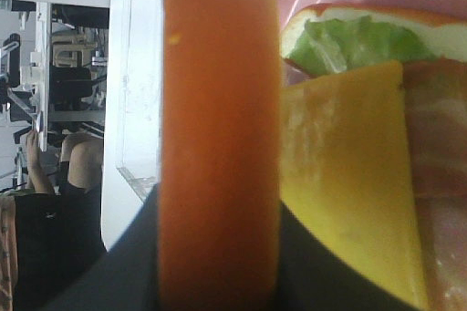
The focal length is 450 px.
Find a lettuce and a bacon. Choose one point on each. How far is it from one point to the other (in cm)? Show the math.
Lettuce: at (333, 46), depth ≈ 18.6 cm
Bacon: at (447, 108), depth ≈ 14.0 cm
Offset in the image plane ≈ 3.2 cm
Depth offset = 18.6 - 14.0 = 4.6 cm
Straight-line distance = √(offset in the image plane² + depth offset²) = √(3.2² + 4.6²) = 5.6 cm
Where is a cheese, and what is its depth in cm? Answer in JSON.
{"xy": [345, 185], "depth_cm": 17.0}
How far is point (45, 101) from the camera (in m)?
1.96
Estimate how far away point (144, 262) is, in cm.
8.0
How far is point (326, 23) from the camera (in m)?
0.19
